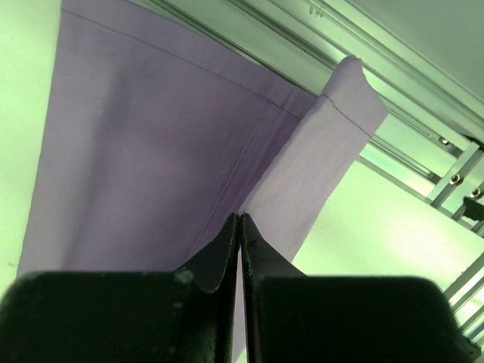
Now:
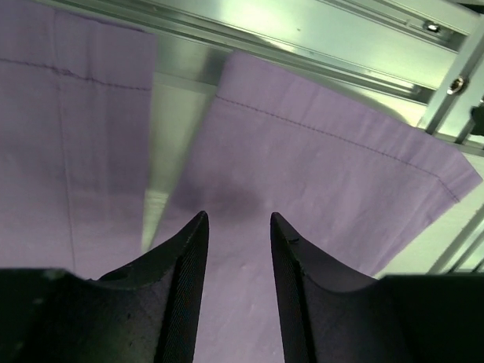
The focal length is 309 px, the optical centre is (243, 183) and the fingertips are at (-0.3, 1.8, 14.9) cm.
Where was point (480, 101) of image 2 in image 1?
[471, 195]
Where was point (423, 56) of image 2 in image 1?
[436, 155]
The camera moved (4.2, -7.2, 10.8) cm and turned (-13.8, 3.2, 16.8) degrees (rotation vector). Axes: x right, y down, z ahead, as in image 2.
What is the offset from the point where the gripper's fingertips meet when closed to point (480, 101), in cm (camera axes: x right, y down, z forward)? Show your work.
In image 1: (471, 195)
Lens distortion: small
With the camera's turn undone = (471, 195) rotated by (13.8, -3.2, -16.8) degrees = (438, 56)
Disparity in y = 56 - 101 = -45 px
Pixels from centre = 56 - 183 = -127 px
Depth = (focal length · move down - pixels from centre · move ahead) / disparity = (309 · (-7.2) - (-127) · 10.8) / (-45) = (-2224.8 - (-1371.6)) / (-45) = -853.2 / (-45) = 19.0 cm
Right of the camera ≈ 14.8 cm
Down from the camera ≈ -5.1 cm
From the fingertips = (right, down, depth) - fingertips = (14.8, -5.1, 19.0) - (-0.3, 1.8, 14.9) = (15.1, -6.9, 4.1) cm
Would the fingertips close on that exact spot? no
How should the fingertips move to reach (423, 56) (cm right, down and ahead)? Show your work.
In image 1: (436, 155)
Lens distortion: small
With the camera's turn undone = (436, 155) rotated by (13.8, -3.2, -16.8) degrees = (398, 24)
Disparity in y = 24 - 56 = -32 px
Pixels from centre = 24 - 183 = -159 px
Depth = (focal length · move down - pixels from centre · move ahead) / disparity = (309 · (-7.2) - (-159) · 10.8) / (-32) = (-2224.8 - (-1717.2)) / (-32) = -507.6 / (-32) = 15.9 cm
Right of the camera = (x - centre x) · depth / focal length = (423 - 243) · 15.9 / 309 = 9.3 cm
Down from the camera = (y - centre y) · depth / focal length = (56 - 183) · 15.9 / 309 = -6.5 cm
From the fingertips = (right, down, depth) - fingertips = (9.3, -6.5, 15.9) - (-0.3, 1.8, 14.9) = (9.6, -8.3, 1.0) cm
Would the fingertips close on that exact spot? no
